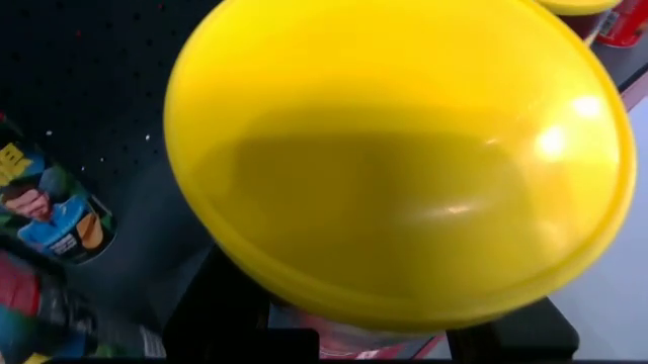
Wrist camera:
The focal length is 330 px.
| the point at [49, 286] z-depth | 16.6 cm. |
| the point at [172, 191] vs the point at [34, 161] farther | The point at [172, 191]. |
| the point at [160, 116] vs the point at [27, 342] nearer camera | The point at [27, 342]. |
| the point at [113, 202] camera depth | 37.7 cm. |
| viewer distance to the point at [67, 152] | 35.5 cm. |
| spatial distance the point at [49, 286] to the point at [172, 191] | 22.7 cm. |
